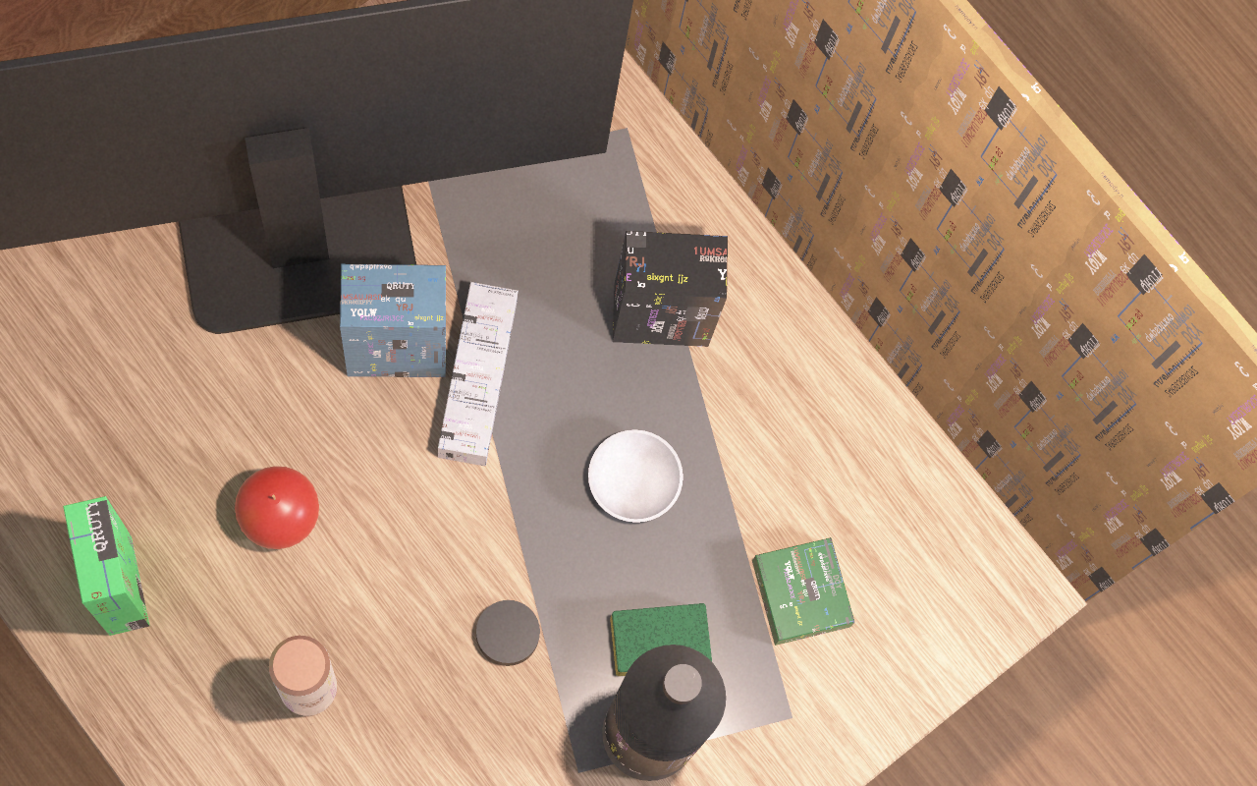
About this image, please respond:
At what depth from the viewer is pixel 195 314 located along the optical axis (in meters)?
2.15

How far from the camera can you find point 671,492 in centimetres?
212.9

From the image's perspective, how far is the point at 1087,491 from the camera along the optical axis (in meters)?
2.38

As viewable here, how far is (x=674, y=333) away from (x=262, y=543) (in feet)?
1.44

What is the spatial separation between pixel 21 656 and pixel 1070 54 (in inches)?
64.18

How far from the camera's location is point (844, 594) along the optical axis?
6.899ft

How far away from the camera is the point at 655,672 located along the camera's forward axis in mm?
1822

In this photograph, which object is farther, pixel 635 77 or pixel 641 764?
pixel 635 77

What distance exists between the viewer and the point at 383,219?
2189 millimetres

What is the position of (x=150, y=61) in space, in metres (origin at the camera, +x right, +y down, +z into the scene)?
(-0.372, -0.258, 1.740)

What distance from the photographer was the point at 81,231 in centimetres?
204.6

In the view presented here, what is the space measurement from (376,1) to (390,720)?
0.73 m

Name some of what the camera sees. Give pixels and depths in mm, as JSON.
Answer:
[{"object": "sponge", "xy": [657, 631], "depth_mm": 2077}]

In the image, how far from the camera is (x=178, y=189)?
1997 mm

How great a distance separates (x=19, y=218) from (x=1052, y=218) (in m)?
0.94

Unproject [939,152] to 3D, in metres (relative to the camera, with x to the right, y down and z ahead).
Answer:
(0.302, -0.233, 2.171)

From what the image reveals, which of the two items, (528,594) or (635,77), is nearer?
(528,594)

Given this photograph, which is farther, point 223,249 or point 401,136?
point 223,249
